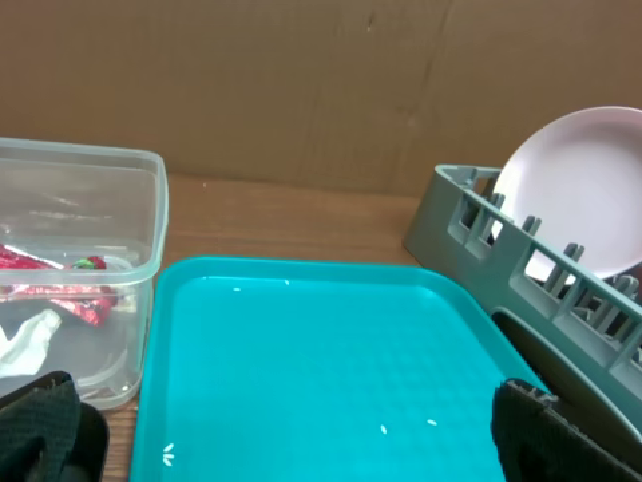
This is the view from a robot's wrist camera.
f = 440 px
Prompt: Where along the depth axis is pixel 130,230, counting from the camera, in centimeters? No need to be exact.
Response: Approximately 38 cm.

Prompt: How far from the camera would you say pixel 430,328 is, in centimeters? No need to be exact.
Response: 40 cm or so.

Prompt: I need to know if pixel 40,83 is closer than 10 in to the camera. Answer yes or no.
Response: No.

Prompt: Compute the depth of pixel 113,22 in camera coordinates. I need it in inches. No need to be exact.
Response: Maybe 19 in.

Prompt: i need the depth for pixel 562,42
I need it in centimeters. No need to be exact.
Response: It's about 62 cm away.

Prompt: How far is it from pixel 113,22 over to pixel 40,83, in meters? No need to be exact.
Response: Close to 0.12 m.

